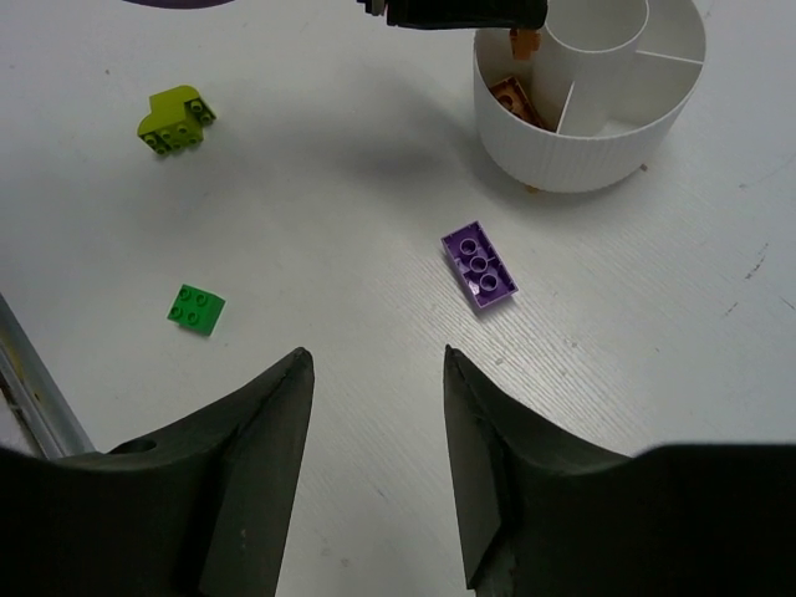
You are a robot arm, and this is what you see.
Suppose the photo fades out column by column, beginning on the left. Is the green lego at (197, 307) gone before the middle of the picture?
a) yes
b) no
a
Tearing strips off a print of this image starting at its top, which of the yellow-green lego at (175, 121) or the green lego at (197, 307) is torn away first?
a) the yellow-green lego
b) the green lego
a
If the camera pans left, does the green lego at (197, 307) leave the frame earlier or later than whatever is at the centre right now?
a) earlier
b) later
b
For a vector drawn from the yellow-green lego at (175, 121) to the purple lego at (485, 276) in image coordinates, does its horizontal component point left or right?
a) left
b) right
b
From the camera's viewpoint, on which side of the yellow-green lego at (175, 121) is the purple lego at (485, 276) located: left or right?
a) left
b) right
b
